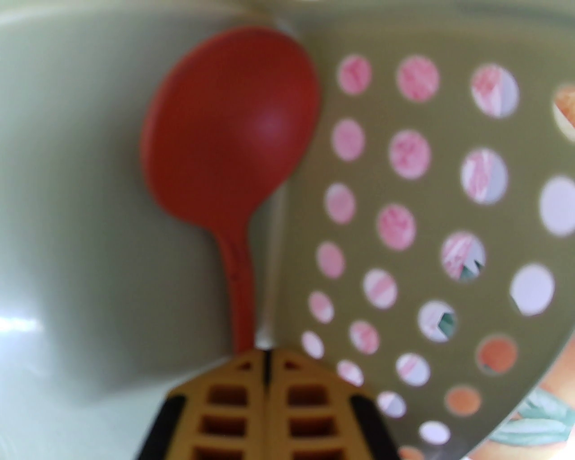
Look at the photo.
Which would the camera see as farther away: the point at column 286, row 274 or the orange-red spoon near column 228, row 135? Format: JSON

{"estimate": "point at column 286, row 274"}

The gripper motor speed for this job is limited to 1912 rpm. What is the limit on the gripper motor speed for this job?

1912 rpm.

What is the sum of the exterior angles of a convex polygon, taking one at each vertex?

The exterior angles of any convex polygon sum to 360 degrees.

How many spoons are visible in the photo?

One.

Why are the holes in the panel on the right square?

They are round, not square.

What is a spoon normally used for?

Stirring, scooping or serving food.

